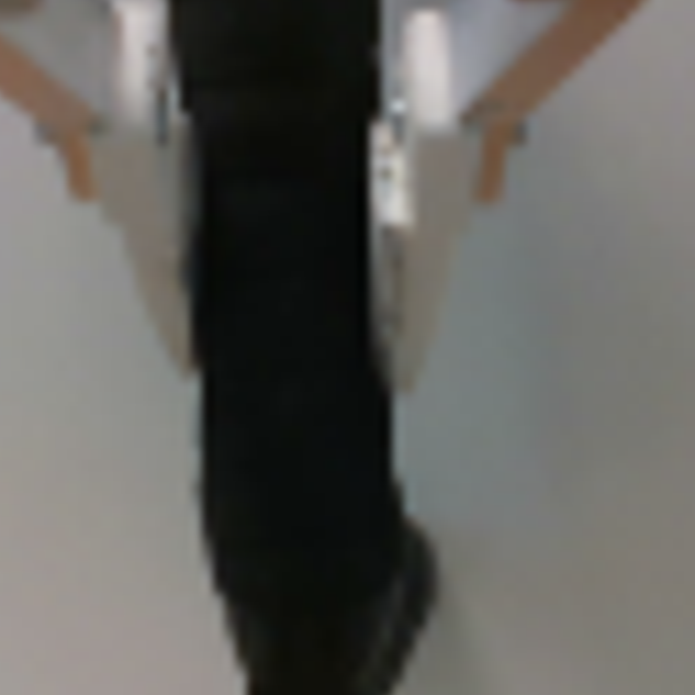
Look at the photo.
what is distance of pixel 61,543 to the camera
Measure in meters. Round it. Pixel 61,543 sits about 0.28 m away.
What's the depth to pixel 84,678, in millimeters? 276 mm from the camera.
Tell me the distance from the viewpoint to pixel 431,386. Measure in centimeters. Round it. Around 27 cm.
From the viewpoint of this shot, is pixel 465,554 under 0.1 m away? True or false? false
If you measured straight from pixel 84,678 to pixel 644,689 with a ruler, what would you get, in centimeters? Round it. I get 13 cm.
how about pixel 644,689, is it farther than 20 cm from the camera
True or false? true
